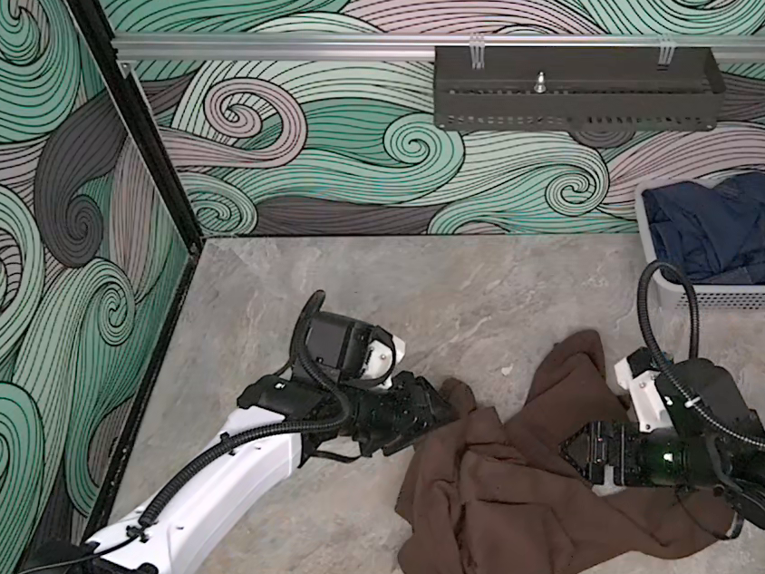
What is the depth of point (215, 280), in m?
1.18
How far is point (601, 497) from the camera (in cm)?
89.1
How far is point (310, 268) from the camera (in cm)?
120.7
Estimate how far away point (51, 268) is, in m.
0.88
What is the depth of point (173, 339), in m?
1.10
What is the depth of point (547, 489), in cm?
85.8
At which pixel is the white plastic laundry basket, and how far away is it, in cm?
(720, 241), 113.8 cm
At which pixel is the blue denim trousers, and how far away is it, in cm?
(733, 229), 114.9 cm
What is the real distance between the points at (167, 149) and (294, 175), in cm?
21.6
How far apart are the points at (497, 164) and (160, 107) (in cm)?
56.6
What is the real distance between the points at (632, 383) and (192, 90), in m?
0.82
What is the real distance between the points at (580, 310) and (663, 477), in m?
0.51
